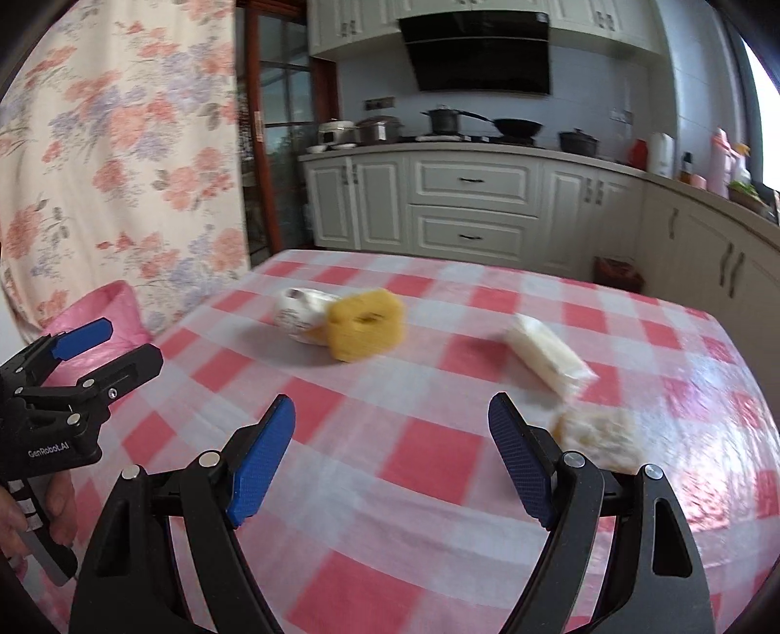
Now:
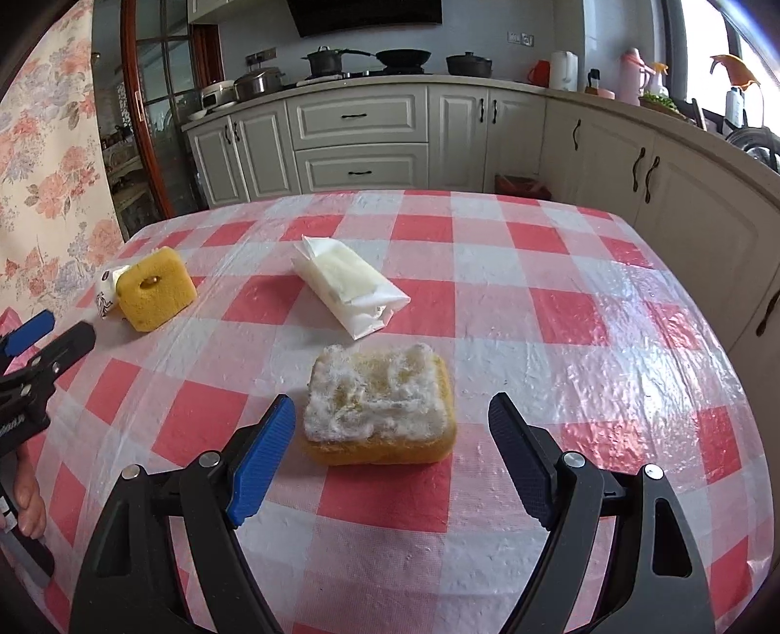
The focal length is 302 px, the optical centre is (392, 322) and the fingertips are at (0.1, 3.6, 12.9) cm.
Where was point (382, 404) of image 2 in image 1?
[610, 444]
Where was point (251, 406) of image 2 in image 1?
[490, 445]
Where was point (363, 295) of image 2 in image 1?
[573, 371]
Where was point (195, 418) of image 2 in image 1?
[431, 452]
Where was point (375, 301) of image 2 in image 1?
[583, 376]
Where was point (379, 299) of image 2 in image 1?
[585, 375]
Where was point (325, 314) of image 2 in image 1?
[536, 380]
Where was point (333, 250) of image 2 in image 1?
[539, 329]
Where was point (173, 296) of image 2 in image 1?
[384, 336]
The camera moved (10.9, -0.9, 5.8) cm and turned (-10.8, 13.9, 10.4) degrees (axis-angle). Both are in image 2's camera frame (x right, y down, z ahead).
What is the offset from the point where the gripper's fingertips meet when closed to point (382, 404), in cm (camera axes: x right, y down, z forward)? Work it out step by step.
Match in image 1: (610, 444)
Lens distortion: too large to triangulate
Depth by eye ≈ 11.8 cm
Right of the camera = (x - centre x) × depth / focal length = (382 - 392) × 11.8 / 302 = -0.4 cm
Down from the camera = (y - centre y) × depth / focal length = (404 - 322) × 11.8 / 302 = 3.2 cm
From the fingertips = (right, down, depth) - fingertips = (-0.4, 3.2, 11.8) - (0.1, 3.6, 12.9) = (-0.5, -0.4, -1.1) cm
Would closing now pinch that exact spot? yes
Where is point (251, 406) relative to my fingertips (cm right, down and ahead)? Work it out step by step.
Match in image 1: (490, 445)
Lens distortion: too large to triangulate
Depth by eye ≈ 15.2 cm
Right of the camera ≈ -7.9 cm
Down from the camera ≈ 4.7 cm
From the fingertips = (right, down, depth) - fingertips = (-7.9, 4.7, 15.2) - (0.1, 3.6, 12.9) = (-8.0, 1.1, 2.3) cm
Would closing now pinch that exact spot? no
